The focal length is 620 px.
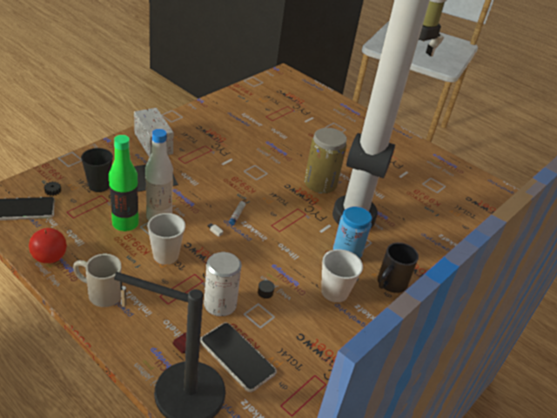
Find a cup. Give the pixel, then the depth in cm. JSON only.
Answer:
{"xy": [97, 172], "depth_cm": 142.1}

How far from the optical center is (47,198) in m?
1.418

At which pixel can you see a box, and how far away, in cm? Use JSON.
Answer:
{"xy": [149, 124], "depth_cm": 159.2}

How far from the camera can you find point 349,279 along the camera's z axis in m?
1.241

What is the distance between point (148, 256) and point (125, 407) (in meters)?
0.691

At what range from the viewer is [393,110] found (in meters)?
1.281

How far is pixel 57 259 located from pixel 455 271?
0.859m

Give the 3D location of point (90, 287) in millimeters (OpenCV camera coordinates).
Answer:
(-364, 153, 1185)

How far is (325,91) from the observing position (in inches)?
77.76

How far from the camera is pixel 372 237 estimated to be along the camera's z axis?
57.94 inches

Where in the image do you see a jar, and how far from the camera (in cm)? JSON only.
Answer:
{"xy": [325, 160], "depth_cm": 150.1}

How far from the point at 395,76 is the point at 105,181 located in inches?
27.82

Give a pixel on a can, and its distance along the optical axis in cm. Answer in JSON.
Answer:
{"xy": [222, 284], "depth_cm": 116.7}

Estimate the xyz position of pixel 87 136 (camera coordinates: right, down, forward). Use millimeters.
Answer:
(-873, -333, 2790)

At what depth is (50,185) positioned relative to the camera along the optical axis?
1442 mm

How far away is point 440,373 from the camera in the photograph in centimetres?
105.0

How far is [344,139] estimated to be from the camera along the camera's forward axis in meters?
1.503

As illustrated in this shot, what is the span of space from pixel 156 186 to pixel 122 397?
0.800 meters
